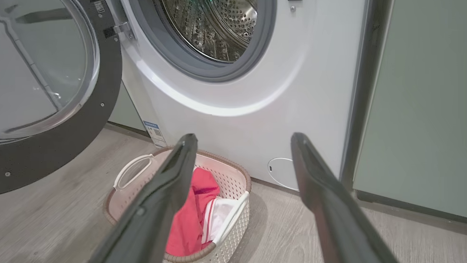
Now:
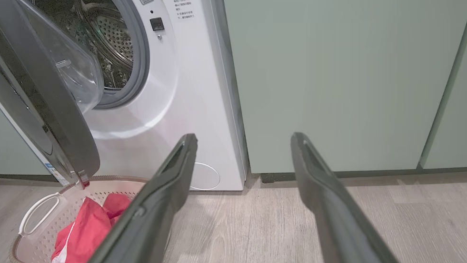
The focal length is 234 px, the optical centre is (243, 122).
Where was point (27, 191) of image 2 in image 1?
[124, 139]
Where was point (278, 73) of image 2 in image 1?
[446, 78]
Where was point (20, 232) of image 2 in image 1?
[115, 186]
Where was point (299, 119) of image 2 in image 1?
[450, 144]
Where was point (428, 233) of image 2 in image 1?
out of view
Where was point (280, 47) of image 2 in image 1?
[465, 44]
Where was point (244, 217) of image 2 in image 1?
hidden
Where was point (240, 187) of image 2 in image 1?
hidden
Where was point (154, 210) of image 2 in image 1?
on the gripper
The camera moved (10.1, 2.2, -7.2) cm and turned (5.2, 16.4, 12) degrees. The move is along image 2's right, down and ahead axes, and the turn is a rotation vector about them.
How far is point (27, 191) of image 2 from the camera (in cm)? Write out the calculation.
Match in image 1: (124, 139)
Lens distortion: too large to triangulate
Estimated depth ≈ 86.1 cm
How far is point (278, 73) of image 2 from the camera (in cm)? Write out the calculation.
Match in image 1: (446, 78)
Lens distortion: too large to triangulate
Estimated depth ≈ 47.6 cm
